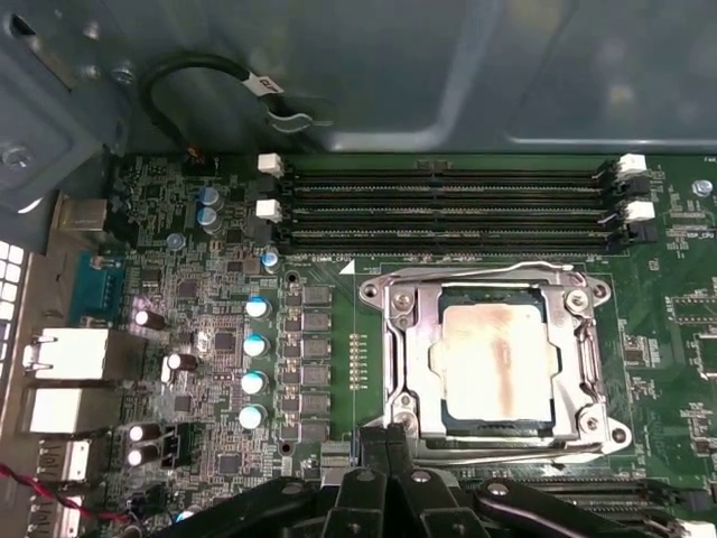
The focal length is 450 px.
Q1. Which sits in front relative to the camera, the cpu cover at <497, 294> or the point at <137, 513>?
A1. the point at <137, 513>

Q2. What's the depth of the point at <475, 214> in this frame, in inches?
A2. 7.4 in

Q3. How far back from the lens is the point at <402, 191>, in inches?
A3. 7.4 in

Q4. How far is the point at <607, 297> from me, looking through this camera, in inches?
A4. 7.1 in

